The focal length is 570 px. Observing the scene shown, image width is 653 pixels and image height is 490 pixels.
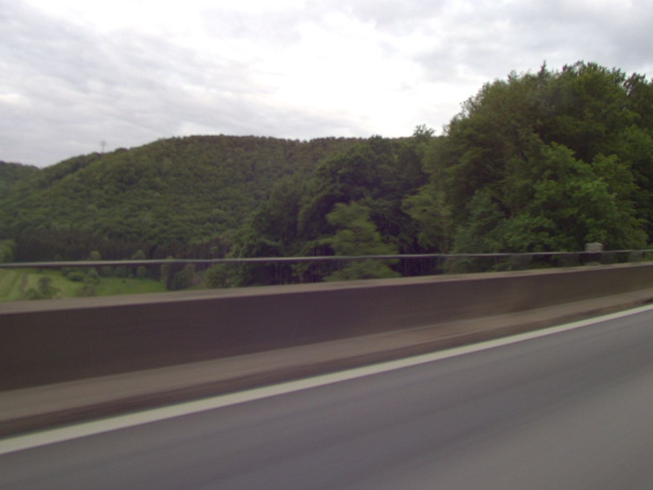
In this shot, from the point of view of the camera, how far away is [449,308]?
9.71 m

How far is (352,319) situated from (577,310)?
6.11m

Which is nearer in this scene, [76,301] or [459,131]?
[76,301]

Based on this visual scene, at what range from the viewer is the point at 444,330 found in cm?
898

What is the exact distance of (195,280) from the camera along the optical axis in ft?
21.3

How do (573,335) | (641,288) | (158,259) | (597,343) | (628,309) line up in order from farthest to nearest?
(641,288) > (628,309) > (573,335) > (597,343) > (158,259)

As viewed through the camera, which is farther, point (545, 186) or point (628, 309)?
point (545, 186)

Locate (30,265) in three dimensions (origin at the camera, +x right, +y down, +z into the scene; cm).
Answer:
(-281, 18, 529)

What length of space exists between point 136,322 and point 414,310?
4.63m

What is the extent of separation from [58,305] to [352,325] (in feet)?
13.0

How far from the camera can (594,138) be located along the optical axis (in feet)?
202

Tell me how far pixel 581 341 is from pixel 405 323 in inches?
105

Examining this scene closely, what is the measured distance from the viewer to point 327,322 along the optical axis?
302 inches

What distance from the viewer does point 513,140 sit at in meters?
66.4

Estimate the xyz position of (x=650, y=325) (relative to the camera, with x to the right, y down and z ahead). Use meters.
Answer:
(5.95, 1.42, 10.84)

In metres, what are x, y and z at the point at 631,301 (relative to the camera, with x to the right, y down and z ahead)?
(7.22, 1.28, 13.93)

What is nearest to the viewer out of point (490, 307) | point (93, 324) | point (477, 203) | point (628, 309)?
point (93, 324)

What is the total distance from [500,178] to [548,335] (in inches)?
2361

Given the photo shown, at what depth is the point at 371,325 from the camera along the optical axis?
834 centimetres

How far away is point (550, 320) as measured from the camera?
10.8 meters

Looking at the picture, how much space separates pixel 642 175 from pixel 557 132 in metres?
10.7

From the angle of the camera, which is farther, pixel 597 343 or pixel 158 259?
pixel 597 343

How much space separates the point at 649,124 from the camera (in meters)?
77.1
